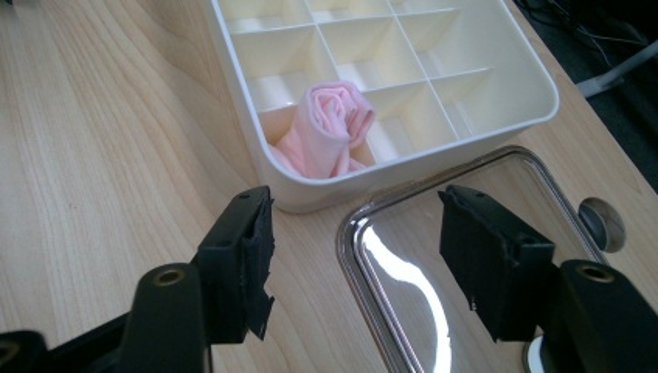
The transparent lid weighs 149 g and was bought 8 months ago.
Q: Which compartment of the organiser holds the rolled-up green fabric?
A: The rolled-up fabric is pink, not green, and it sits in a corner compartment nearest the gripper.
Q: What's the distance to the cloth seen at (x=329, y=129) from the camera position?
A: ~18.9 cm
Q: Of pixel (x=263, y=47) and pixel (x=75, y=314), which has the smaller depth?
A: pixel (x=75, y=314)
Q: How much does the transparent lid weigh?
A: The transparent lid weighs 149 g.
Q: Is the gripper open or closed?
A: It is open.
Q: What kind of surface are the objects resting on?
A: They are resting on a light wood-grain desk or tabletop.
